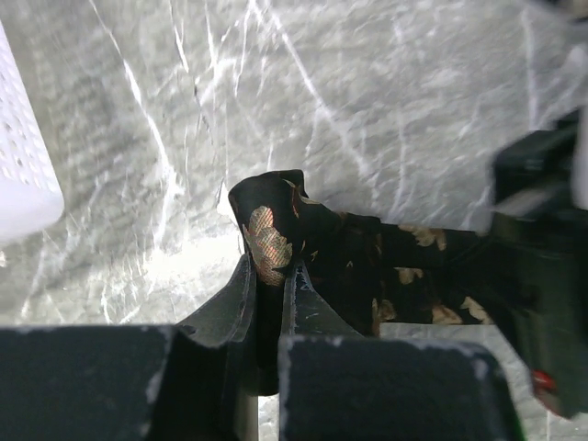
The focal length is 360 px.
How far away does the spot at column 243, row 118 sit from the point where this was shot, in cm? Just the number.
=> 23.9
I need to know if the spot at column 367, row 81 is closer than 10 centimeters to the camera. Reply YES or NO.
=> NO
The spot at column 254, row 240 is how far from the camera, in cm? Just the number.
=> 12.6
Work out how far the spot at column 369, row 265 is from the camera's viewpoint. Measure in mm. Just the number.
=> 182
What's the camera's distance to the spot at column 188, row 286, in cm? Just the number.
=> 24.5
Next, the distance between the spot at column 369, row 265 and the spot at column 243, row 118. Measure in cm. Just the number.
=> 12.9
